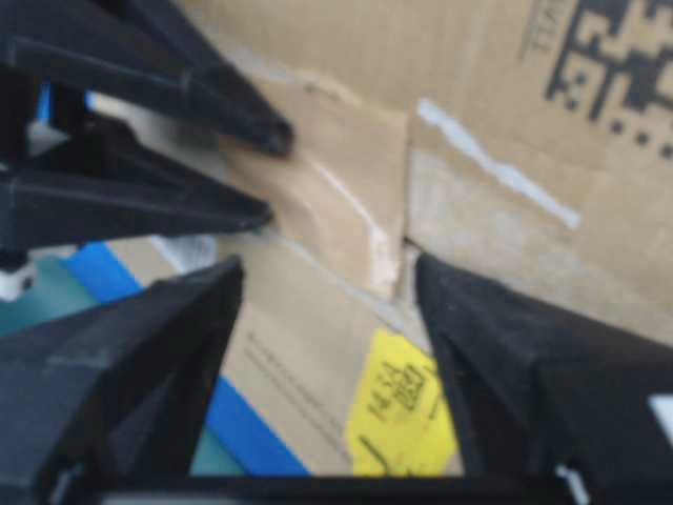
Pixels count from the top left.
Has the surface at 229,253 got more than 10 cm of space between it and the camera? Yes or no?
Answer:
yes
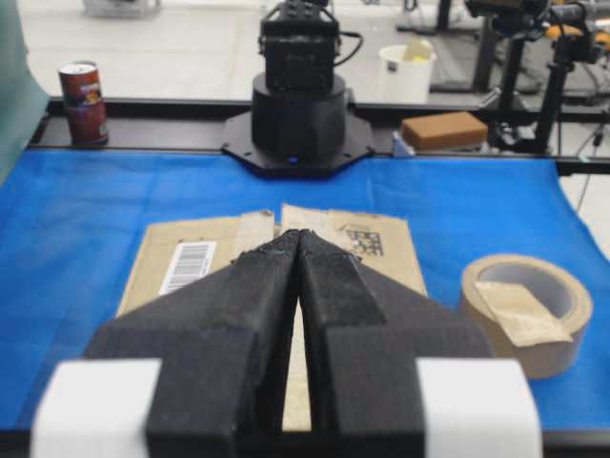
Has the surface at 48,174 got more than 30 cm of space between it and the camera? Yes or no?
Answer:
yes
